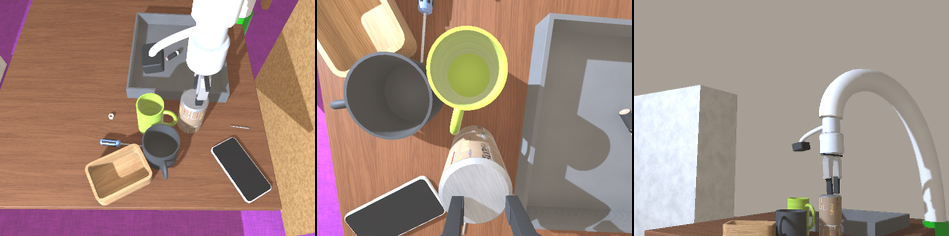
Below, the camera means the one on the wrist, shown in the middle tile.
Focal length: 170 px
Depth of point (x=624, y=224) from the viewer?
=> It's 26.0 cm away.
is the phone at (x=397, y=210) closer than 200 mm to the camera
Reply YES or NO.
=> NO
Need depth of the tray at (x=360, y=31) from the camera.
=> Close to 22.9 cm.
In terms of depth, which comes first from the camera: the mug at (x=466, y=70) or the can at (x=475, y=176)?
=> I'd say the can.
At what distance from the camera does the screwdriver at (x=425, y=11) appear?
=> About 21.5 cm from the camera.
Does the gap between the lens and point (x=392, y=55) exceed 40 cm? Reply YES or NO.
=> NO
